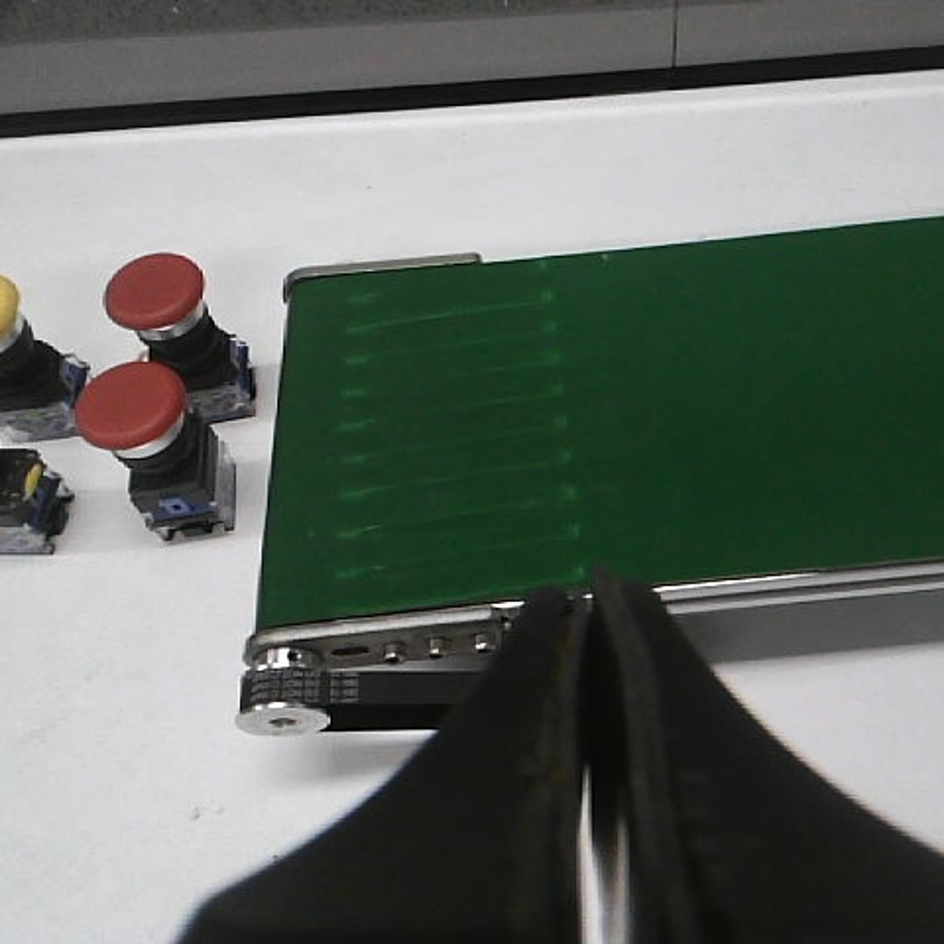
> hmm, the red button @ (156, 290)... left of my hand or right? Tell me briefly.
Easy: left.
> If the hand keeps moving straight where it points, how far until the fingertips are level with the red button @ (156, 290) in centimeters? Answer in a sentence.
The red button @ (156, 290) is 27.9 cm ahead.
